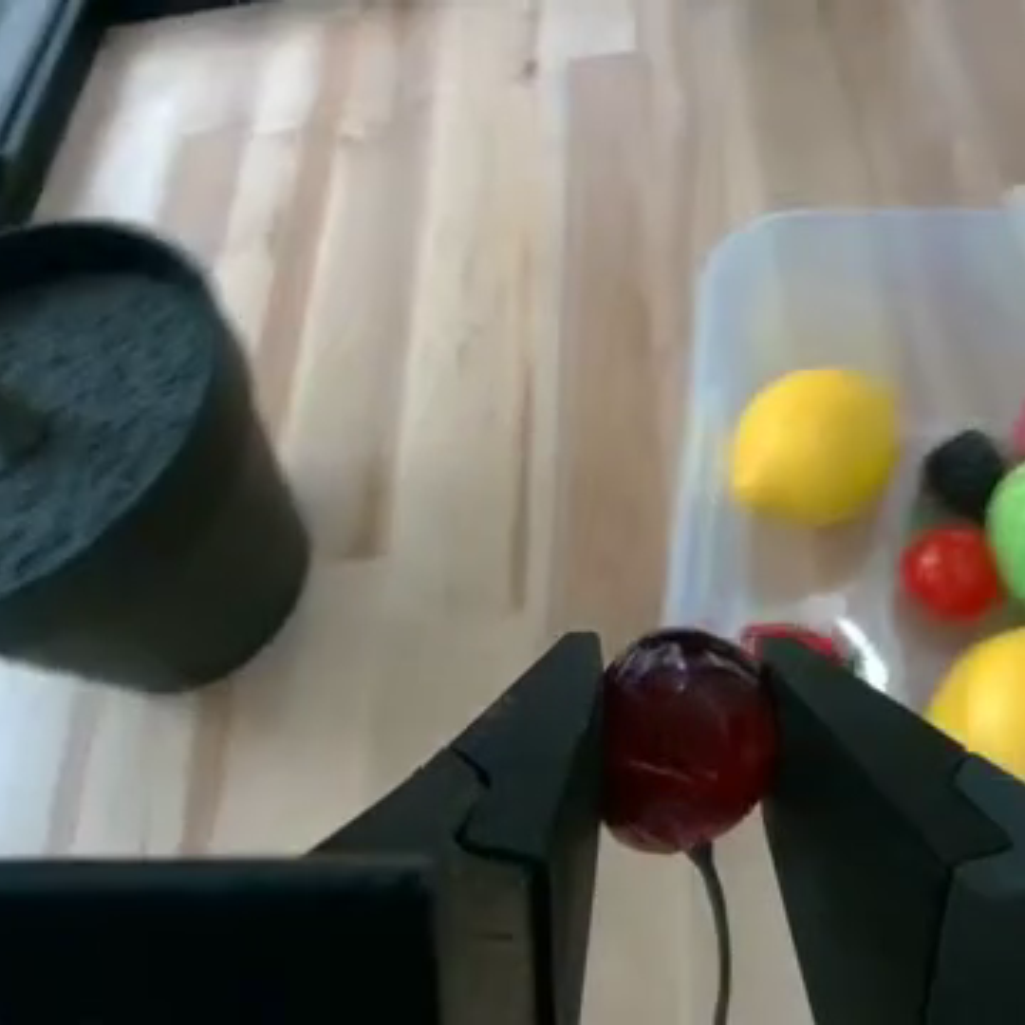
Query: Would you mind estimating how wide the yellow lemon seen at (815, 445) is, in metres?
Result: 0.046 metres
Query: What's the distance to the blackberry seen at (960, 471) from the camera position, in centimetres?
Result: 25.5 centimetres
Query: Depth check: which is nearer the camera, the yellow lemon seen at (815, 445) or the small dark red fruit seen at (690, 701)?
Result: the small dark red fruit
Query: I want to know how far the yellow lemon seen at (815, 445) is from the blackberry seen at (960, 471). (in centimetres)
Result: 4.4 centimetres
